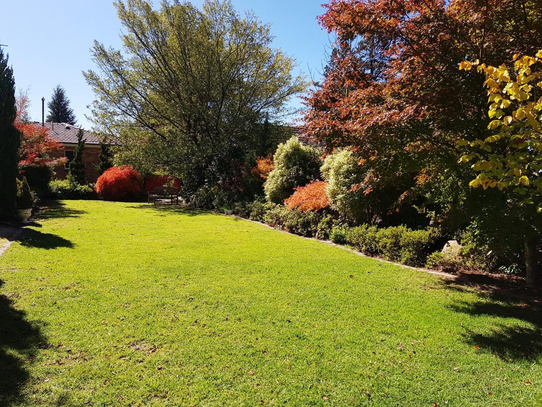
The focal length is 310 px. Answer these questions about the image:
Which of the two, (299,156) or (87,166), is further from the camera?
(87,166)

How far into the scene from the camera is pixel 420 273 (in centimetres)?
636

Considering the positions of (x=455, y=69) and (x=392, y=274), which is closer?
(x=455, y=69)

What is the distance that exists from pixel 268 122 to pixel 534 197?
16656mm

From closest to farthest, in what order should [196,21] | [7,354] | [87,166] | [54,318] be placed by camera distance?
[7,354], [54,318], [196,21], [87,166]

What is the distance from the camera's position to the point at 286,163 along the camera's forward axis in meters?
13.4

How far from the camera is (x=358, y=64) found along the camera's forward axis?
689 cm

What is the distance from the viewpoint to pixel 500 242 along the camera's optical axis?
4.98 meters

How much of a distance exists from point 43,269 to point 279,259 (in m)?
4.61

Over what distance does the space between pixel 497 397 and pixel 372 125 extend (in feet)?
12.0

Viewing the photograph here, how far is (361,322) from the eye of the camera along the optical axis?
4.08m

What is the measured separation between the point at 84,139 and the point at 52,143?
8691mm

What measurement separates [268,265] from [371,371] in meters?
3.76

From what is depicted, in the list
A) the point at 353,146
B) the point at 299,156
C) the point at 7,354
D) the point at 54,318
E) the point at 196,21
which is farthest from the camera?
the point at 196,21

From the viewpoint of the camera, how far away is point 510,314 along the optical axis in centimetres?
444

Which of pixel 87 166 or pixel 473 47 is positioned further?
pixel 87 166

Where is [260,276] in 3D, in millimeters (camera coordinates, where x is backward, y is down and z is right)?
(-5891, 1383, -198)

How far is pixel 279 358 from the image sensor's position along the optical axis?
3244 mm

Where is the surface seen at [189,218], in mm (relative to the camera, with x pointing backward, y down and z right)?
(-13648, 674, -3610)

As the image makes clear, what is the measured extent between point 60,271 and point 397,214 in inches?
316

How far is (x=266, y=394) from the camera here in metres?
2.71

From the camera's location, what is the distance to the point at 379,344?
3.55m

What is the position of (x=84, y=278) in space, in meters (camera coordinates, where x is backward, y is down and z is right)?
(-5.39, 1.30, -3.24)
